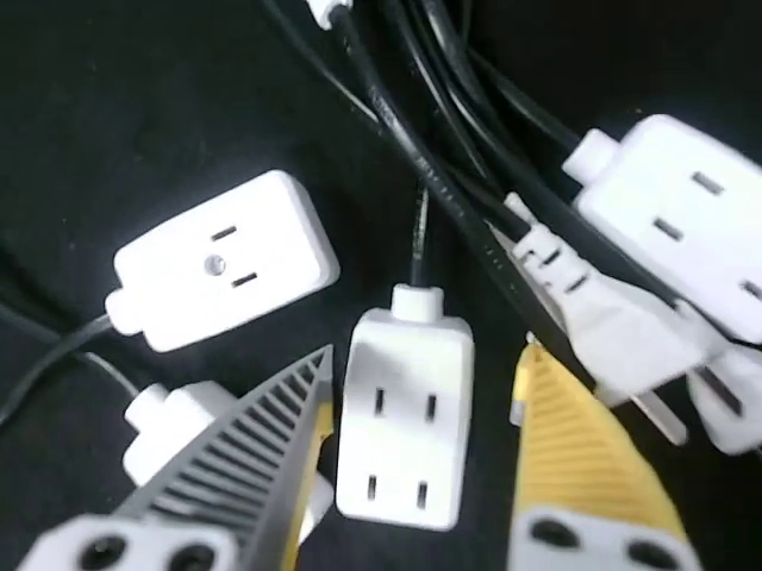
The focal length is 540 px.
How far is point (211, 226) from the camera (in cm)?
12.8
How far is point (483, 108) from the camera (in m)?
0.123
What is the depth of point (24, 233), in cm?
15.7
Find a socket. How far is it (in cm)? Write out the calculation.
Pixel: (400, 428)
Edge pixels: (397, 524), (415, 288)
Apparent size = √((415 − 397)² + (524 − 288)²) = 237 px
Real size ≈ 5.5 cm
Depth = focal length × real size ÷ apparent size = 540 × 5.5 ÷ 237 = 12.5 cm
